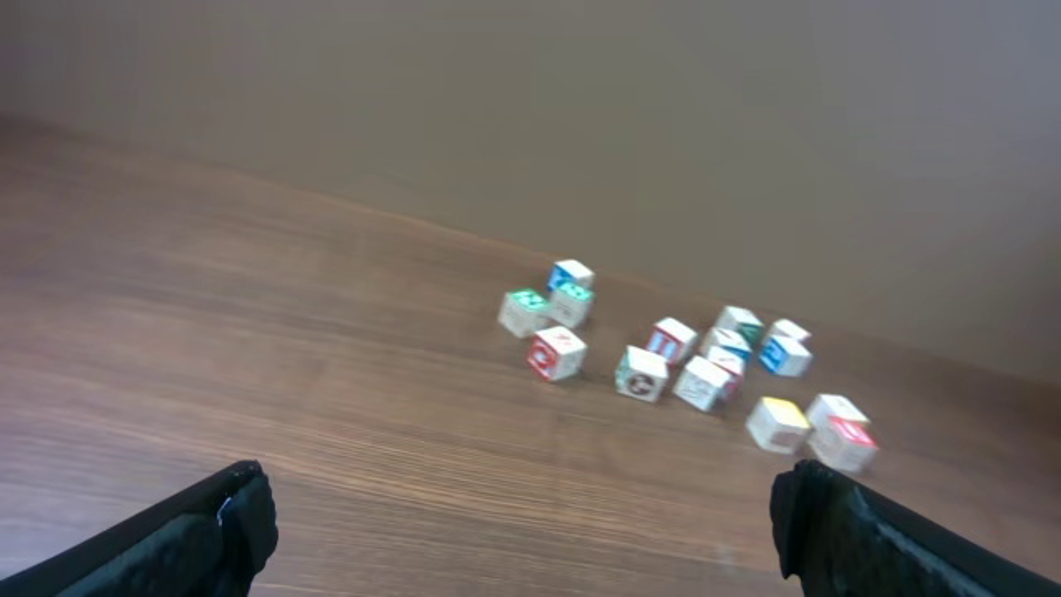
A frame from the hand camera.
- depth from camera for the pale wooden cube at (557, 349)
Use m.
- The pale wooden cube at (557, 349) appears at a camera distance of 0.412 m.
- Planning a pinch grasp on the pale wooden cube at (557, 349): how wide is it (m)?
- To grasp the pale wooden cube at (557, 349), the gripper must open about 0.044 m.
